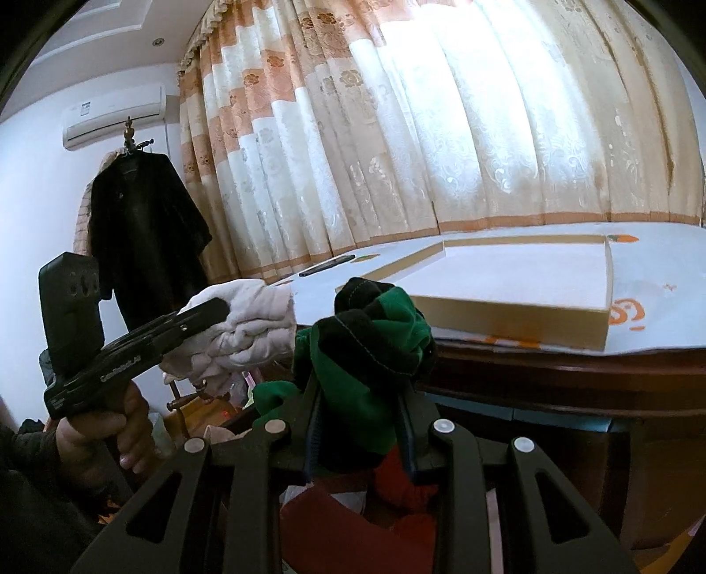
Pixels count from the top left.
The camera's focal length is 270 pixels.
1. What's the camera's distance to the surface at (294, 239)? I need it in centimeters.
108.0
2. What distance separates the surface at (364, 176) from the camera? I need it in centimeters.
80.1
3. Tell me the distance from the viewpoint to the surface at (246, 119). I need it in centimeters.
98.2
